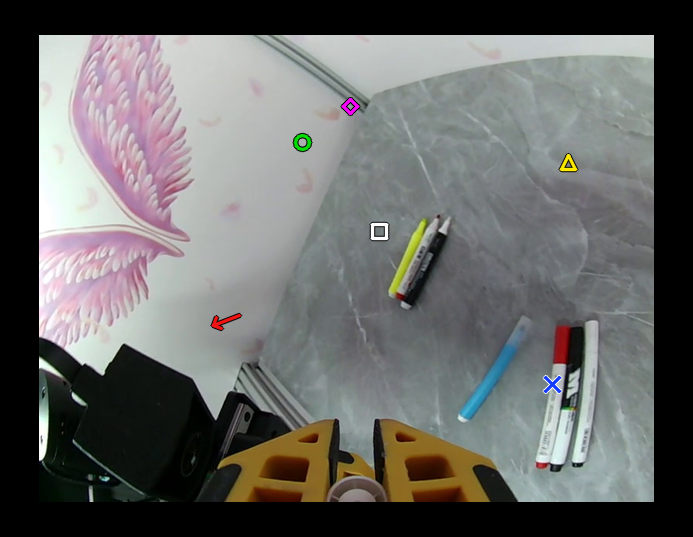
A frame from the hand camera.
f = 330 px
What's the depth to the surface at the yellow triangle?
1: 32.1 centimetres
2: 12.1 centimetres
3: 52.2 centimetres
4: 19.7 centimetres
1
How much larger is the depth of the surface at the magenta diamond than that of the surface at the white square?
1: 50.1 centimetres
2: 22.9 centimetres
2
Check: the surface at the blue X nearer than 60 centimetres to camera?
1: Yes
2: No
1
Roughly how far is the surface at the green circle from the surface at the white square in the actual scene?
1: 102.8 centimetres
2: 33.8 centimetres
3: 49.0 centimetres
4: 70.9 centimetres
2
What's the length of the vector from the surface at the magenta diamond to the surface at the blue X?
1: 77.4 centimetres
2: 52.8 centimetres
1
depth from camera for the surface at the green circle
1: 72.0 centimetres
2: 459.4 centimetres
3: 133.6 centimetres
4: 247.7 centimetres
1
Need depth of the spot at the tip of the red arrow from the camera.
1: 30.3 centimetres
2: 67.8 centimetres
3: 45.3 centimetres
2
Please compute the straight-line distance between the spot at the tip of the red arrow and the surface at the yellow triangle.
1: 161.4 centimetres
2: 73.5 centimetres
2
